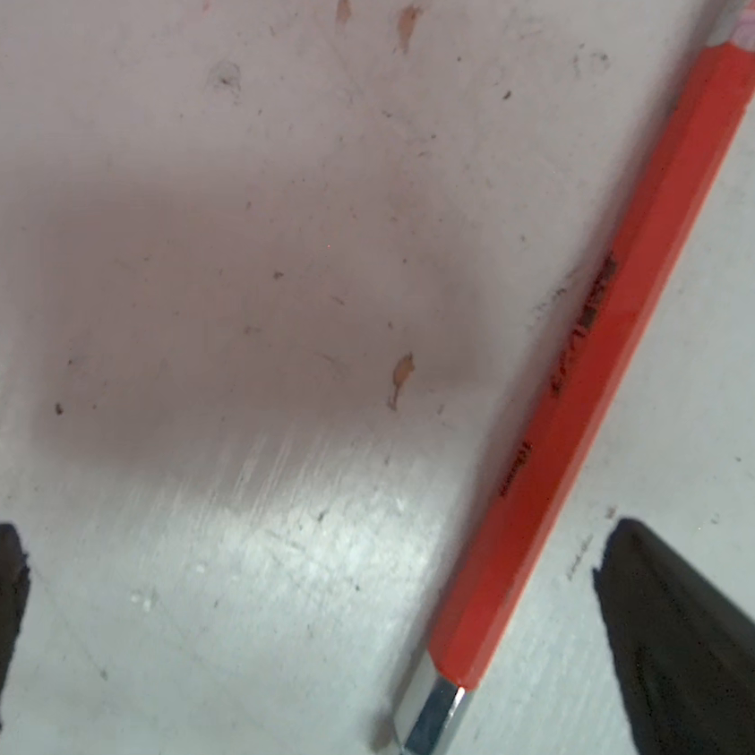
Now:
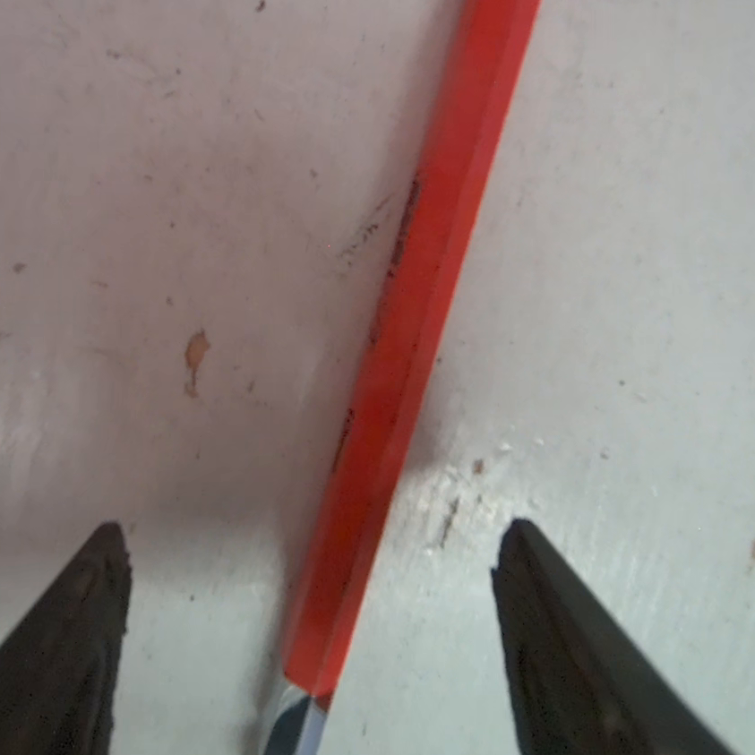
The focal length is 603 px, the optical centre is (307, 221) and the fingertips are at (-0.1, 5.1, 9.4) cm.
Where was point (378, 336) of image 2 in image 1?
[561, 383]
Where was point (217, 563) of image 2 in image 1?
[384, 560]
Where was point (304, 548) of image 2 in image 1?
[457, 558]
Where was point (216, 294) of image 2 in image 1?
[428, 325]
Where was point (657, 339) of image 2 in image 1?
out of view
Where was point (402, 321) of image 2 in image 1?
[587, 374]
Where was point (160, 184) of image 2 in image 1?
[401, 226]
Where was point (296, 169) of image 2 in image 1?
[510, 232]
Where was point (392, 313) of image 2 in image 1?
[578, 366]
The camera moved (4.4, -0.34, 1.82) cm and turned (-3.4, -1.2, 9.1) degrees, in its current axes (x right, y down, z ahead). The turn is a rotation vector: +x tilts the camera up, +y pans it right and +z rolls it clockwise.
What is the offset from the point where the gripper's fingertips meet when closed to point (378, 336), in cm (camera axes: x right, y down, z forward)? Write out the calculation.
Same point in image 1: (561, 383)
Lens distortion: small
With the camera's turn undone = (561, 383) rotated by (3.4, 1.2, -9.1) degrees = (592, 304)
Parallax in x = 592 - 378 = 214 px
Pixels from centre = 592 - 307 = 285 px
Depth = (focal length * move right - pixels from centre * move ahead) / parallax = (603 * 4.4 - 285 * 1.82) / 214 = (2653.2 - 518.7) / 214 = 2134.5 / 214 = 10.0 cm
Right of the camera = (x - centre x) * depth / focal length = (378 - 307) * 10.0 / 603 = 1.2 cm
Down from the camera = (y - centre y) * depth / focal length = (336 - 221) * 10.0 / 603 = 1.9 cm
From the fingertips = (right, down, depth) - fingertips = (1.2, 1.9, 10.0) - (-0.1, 5.1, 9.4) = (1.3, -3.2, 0.6) cm
Between the fingers? no
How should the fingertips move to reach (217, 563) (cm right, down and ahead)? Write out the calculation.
Same point in image 1: (384, 560)
Lens distortion: small
With the camera's turn undone = (384, 560) rotated by (3.4, 1.2, -9.1) degrees = (443, 499)
Parallax in x = 443 - 217 = 226 px
Pixels from centre = 443 - 307 = 136 px
Depth = (focal length * move right - pixels from centre * move ahead) / parallax = (603 * 4.4 - 136 * 1.82) / 226 = (2653.2 - 247.52) / 226 = 2405.68 / 226 = 10.6 cm
Right of the camera ≈ -1.6 cm
Down from the camera ≈ 5.6 cm
From the fingertips = (right, down, depth) - fingertips = (-1.6, 5.6, 10.6) - (-0.1, 5.1, 9.4) = (-1.5, 0.5, 1.2) cm
Between the fingers? maybe
